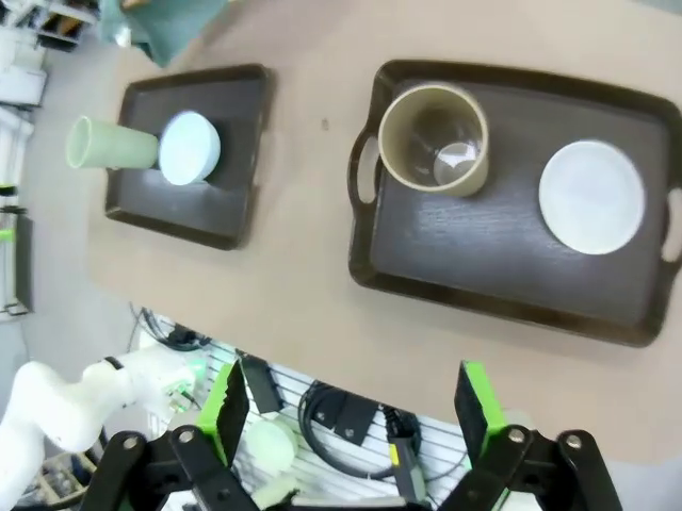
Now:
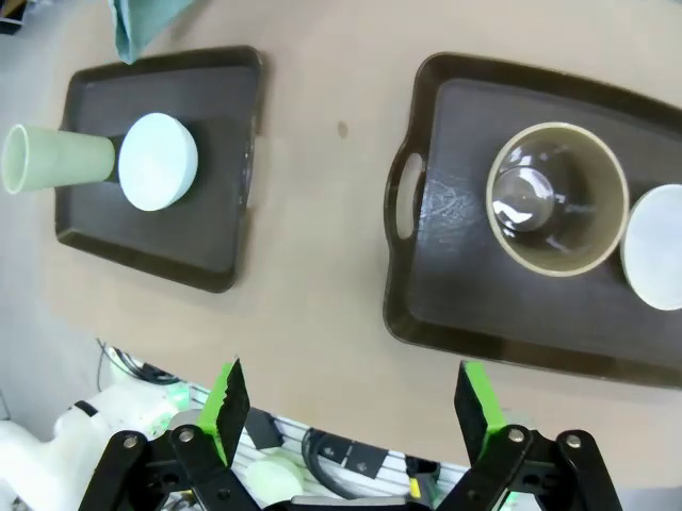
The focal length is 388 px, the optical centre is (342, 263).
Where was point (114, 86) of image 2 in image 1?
[160, 95]
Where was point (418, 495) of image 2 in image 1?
[397, 462]
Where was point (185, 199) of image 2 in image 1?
[209, 179]
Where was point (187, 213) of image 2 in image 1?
[209, 191]
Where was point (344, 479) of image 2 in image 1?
[334, 448]
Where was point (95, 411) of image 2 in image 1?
[121, 366]
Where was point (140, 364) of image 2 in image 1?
[165, 334]
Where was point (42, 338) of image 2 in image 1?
[80, 336]
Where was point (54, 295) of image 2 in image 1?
[98, 266]
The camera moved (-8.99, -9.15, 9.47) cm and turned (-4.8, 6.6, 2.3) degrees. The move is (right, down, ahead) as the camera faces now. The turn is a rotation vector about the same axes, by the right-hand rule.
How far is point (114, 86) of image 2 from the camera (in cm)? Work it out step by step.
In image 1: (160, 95)
Lens distortion: too large to triangulate
Estimated depth ≈ 46.8 cm
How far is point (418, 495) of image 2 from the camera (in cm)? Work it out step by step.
In image 1: (397, 462)
Lens distortion: too large to triangulate
Estimated depth ≈ 54.7 cm
